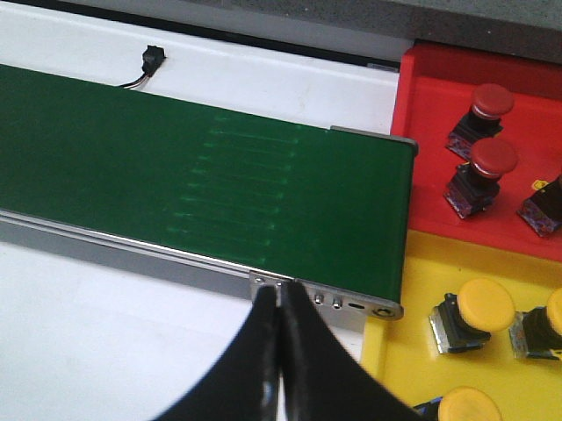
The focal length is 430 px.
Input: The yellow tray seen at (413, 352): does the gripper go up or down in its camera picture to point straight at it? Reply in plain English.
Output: For pointing at the yellow tray seen at (413, 352), the required shift in the wrist image is down.
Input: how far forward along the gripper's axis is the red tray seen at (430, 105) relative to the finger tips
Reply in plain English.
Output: The approach-axis offset between the TCP and the red tray seen at (430, 105) is 40.8 centimeters.
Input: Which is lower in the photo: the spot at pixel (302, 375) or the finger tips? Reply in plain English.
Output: The spot at pixel (302, 375) is lower in the photo.
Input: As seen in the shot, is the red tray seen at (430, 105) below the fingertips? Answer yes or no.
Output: No.
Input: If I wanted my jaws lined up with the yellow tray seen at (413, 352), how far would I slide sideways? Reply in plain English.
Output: Compared with the fingertips, the yellow tray seen at (413, 352) sits off to the side by 10.4 centimeters to the right.
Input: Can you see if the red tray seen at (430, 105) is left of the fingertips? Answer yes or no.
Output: No
